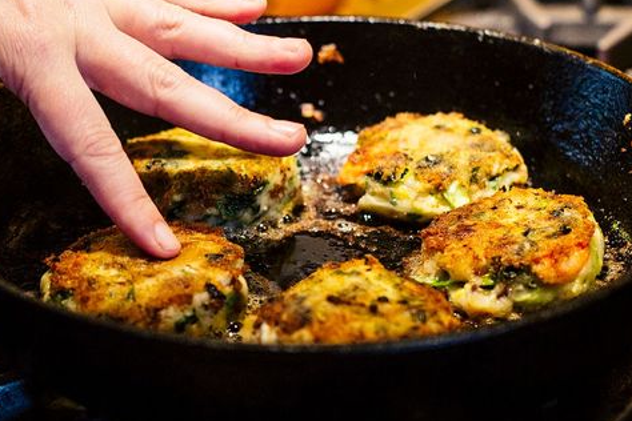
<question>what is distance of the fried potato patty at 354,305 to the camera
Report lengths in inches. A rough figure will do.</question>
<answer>about 25 in</answer>
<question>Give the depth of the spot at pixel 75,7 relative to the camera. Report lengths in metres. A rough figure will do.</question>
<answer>about 0.67 m</answer>
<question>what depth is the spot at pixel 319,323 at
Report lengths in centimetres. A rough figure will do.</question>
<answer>about 62 cm</answer>
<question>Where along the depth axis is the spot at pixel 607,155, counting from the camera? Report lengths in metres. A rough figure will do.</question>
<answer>about 0.76 m</answer>
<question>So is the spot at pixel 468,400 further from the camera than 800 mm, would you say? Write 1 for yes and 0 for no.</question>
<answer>0</answer>
